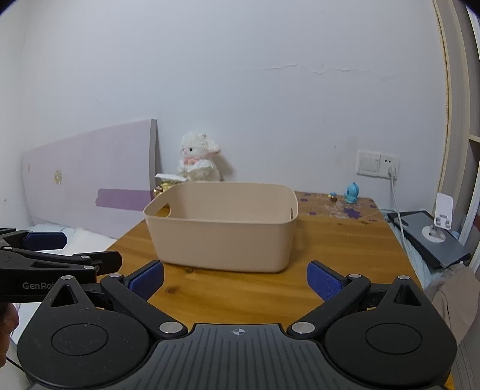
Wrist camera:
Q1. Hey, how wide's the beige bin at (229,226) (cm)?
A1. 26.5 centimetres

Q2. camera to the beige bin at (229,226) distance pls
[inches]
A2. 14.3 inches

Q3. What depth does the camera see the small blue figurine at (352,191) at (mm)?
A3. 682 millimetres

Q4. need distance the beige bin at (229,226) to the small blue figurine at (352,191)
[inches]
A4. 20.4 inches

